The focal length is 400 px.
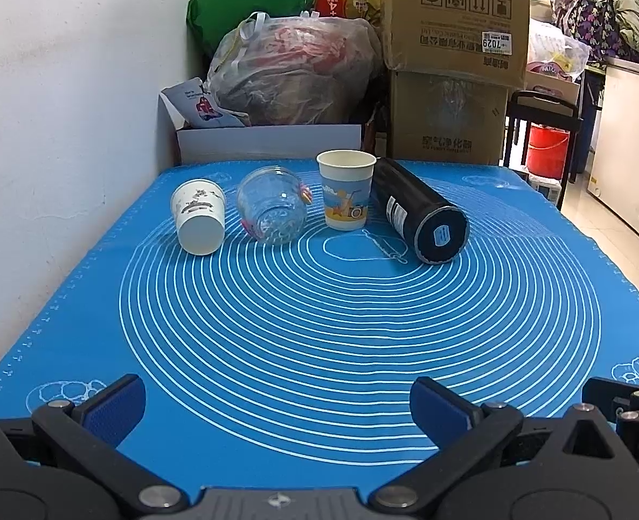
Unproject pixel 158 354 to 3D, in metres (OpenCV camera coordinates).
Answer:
(-0.129, 0.075, 0.300)

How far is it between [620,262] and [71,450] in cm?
182.7

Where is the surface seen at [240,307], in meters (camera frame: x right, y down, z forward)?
(-0.071, 0.042, 0.356)

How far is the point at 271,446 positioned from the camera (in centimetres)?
23.1

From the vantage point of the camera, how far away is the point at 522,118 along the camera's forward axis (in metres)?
0.769

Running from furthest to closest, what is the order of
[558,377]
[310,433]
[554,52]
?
[554,52] > [558,377] > [310,433]

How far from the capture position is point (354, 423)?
24.7 centimetres

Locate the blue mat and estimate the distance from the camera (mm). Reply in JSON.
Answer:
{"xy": [333, 320], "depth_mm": 341}

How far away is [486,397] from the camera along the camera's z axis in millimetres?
263

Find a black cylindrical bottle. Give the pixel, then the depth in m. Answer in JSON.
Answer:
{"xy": [420, 217], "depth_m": 0.393}

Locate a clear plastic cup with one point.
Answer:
(272, 204)

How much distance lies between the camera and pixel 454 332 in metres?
0.325

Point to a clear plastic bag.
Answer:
(295, 72)

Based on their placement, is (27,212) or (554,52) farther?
(554,52)

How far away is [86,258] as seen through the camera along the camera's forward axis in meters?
0.433

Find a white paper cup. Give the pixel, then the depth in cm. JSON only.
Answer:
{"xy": [198, 216], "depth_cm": 40.6}

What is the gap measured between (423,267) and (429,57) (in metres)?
0.423

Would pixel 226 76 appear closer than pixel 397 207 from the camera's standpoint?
No

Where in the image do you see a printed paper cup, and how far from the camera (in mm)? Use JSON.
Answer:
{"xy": [345, 189], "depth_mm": 453}

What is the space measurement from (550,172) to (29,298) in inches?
99.51

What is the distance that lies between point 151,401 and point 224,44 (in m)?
0.780

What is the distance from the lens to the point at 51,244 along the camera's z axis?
1.277 ft

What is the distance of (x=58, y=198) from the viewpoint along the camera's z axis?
0.403m
